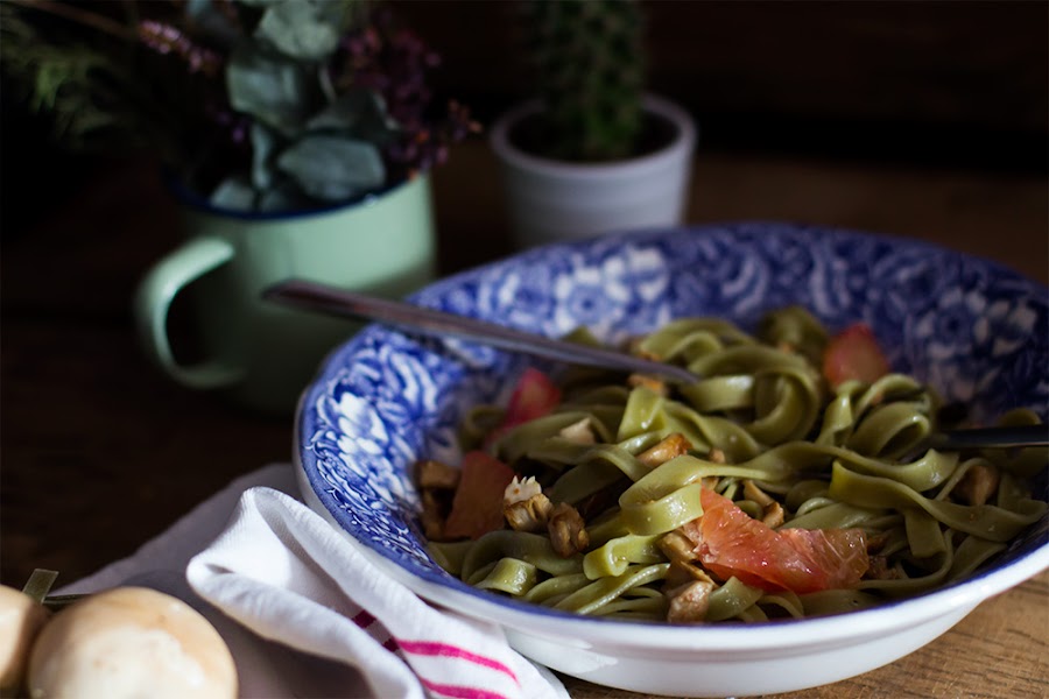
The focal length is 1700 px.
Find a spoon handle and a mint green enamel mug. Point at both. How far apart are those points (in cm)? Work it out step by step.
Spoon handle: pixel (462, 329), depth ~ 58.9 cm
Mint green enamel mug: pixel (270, 256), depth ~ 60.6 cm
Offset across the image ~ 7.4 cm
Depth offset = 60.6 - 58.9 = 1.7 cm
Straight-line distance = sqrt(offset across the image**2 + depth offset**2) = sqrt(7.4**2 + 1.7**2) = 7.6 cm
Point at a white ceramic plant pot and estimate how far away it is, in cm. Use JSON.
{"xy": [595, 184], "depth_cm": 66.3}
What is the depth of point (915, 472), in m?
0.539
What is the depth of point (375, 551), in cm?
48.4
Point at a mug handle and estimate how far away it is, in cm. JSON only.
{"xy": [161, 304], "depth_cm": 59.3}
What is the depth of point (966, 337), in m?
0.592
